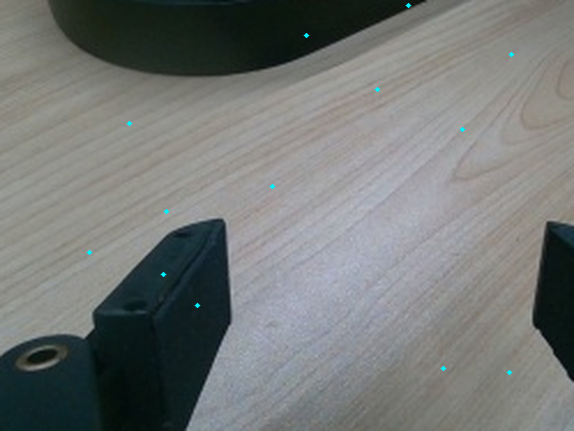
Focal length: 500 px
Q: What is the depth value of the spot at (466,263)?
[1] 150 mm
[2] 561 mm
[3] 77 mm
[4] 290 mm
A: 1
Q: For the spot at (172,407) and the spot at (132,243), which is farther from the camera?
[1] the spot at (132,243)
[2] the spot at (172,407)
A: 1
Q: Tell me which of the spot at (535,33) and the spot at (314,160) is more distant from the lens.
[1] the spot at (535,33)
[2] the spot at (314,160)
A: 1
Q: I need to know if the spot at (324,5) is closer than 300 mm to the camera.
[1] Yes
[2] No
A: 1
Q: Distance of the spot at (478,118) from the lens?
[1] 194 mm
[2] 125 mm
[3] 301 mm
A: 1
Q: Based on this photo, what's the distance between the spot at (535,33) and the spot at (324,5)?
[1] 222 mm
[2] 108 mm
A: 2
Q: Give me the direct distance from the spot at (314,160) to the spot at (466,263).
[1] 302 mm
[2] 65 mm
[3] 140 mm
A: 2
